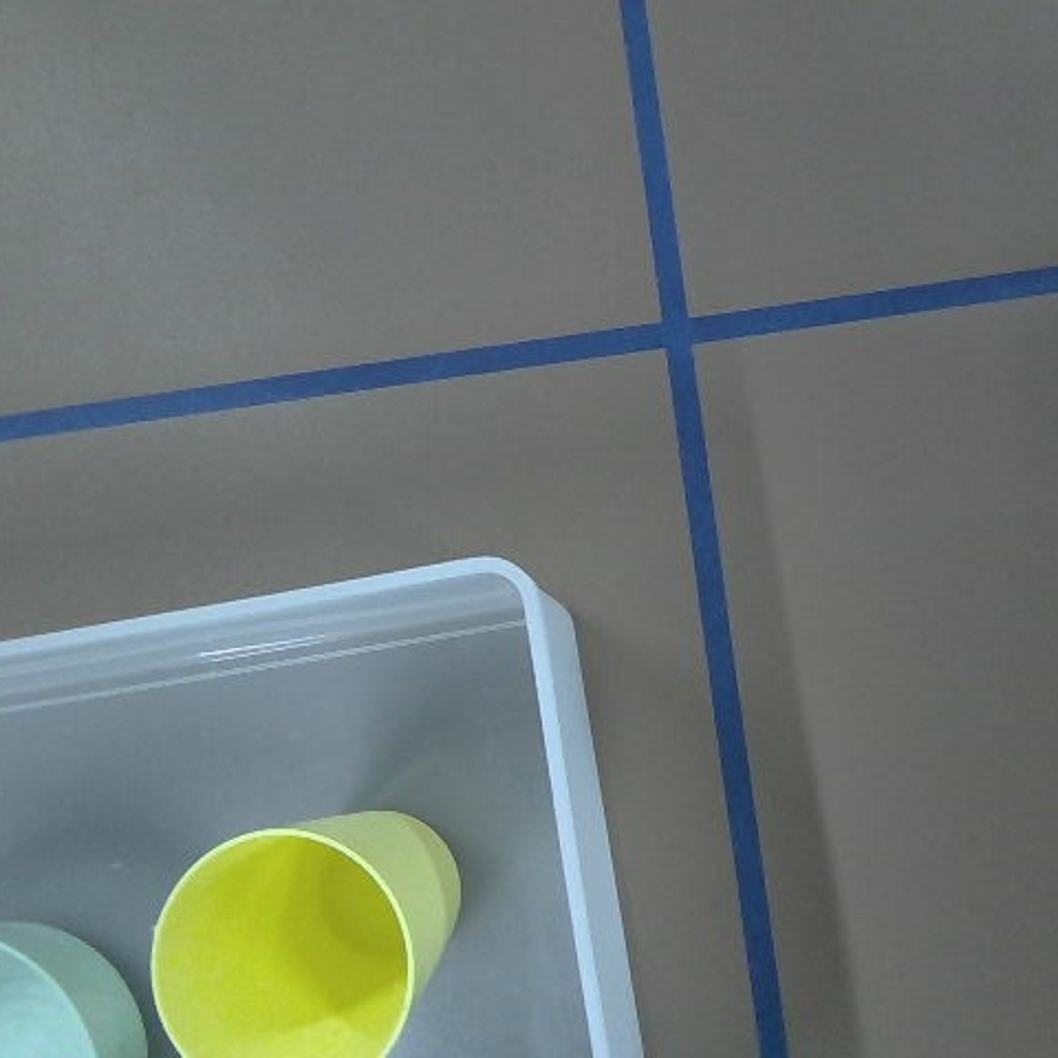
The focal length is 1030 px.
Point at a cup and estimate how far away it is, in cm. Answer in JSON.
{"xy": [303, 937], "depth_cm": 35.0}
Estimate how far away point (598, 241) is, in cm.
38.4
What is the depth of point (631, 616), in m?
0.373
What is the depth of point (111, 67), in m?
0.400
